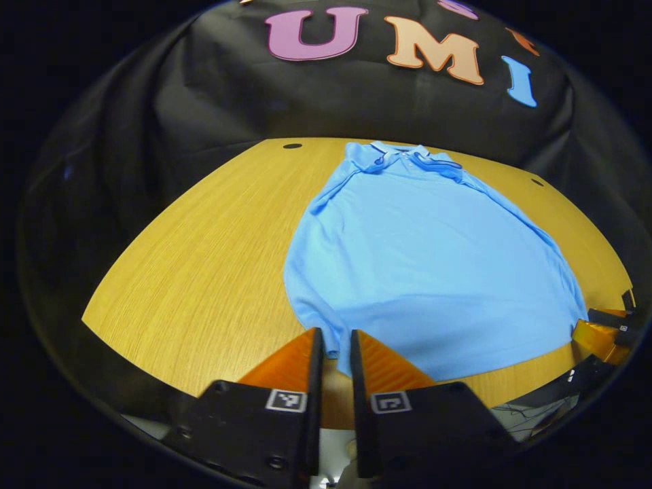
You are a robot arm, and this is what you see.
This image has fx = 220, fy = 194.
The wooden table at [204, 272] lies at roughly 20 cm from the camera.
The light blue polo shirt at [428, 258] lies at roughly 20 cm from the camera.
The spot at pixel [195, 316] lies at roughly 16 cm from the camera.
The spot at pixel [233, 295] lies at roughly 18 cm from the camera.
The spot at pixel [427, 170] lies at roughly 39 cm from the camera.
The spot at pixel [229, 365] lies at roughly 13 cm from the camera.
